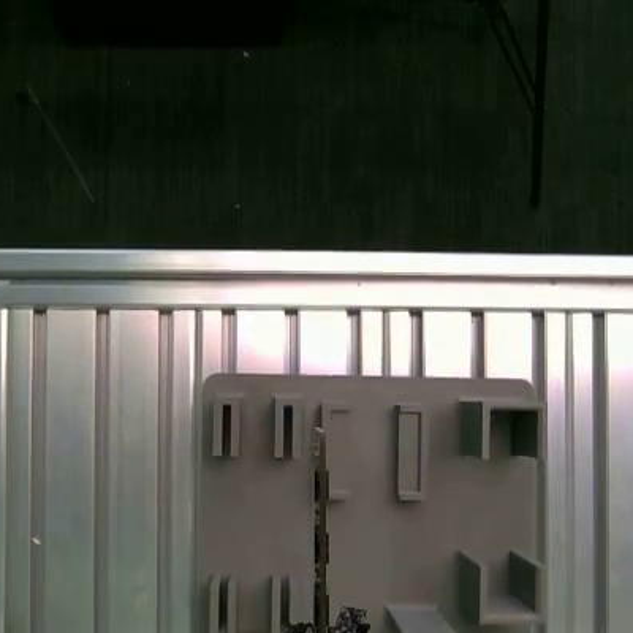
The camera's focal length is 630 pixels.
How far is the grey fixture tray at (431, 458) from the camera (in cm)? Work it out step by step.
True size ≈ 21.2 cm
Edges: (196, 538), (535, 544)
Apparent size = √((535 − 196)² + (544 − 538)²) = 339 px
Depth = focal length × true size ÷ apparent size = 630 × 21.2 ÷ 339 = 39.4 cm
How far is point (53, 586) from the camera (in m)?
0.390
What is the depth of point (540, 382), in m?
0.402
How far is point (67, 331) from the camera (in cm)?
39.4
